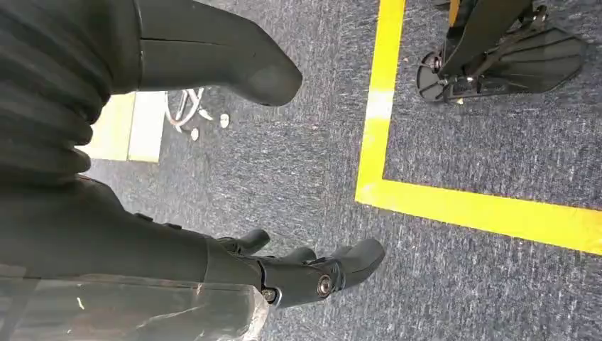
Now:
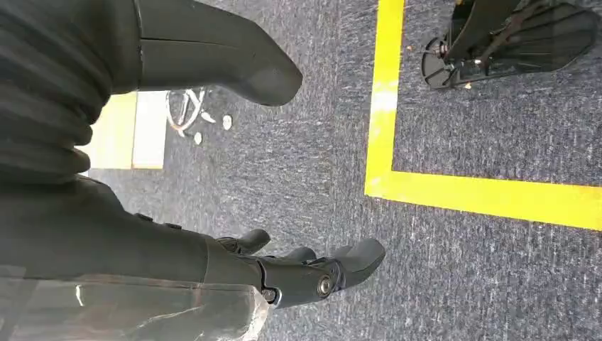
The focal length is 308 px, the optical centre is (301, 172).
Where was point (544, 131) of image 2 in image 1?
[530, 151]
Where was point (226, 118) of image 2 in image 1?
[223, 116]
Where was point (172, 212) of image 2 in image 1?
[165, 206]
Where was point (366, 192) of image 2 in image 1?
[357, 198]
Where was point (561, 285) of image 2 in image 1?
[537, 301]
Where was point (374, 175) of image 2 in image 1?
[365, 182]
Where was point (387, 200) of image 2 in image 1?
[377, 208]
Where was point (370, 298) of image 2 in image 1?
[354, 303]
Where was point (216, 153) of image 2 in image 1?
[212, 150]
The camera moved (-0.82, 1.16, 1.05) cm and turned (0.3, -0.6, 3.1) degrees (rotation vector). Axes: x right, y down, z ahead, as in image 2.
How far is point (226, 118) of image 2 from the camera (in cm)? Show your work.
In image 1: (223, 116)
Lens distortion: small
Without the rotation = (223, 116) rotated by (-0.3, 0.6, -3.1) degrees = (224, 122)
Disparity in y = 122 − 118 = 4 px, too small to triangulate
Depth by eye ≈ 108.0 cm
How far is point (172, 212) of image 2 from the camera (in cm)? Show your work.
In image 1: (165, 206)
Lens distortion: small
Without the rotation = (165, 206) rotated by (-0.3, 0.6, -3.1) degrees = (171, 215)
Disparity in y = 215 − 212 = 3 px, too small to triangulate
Depth by eye ≈ 136.1 cm
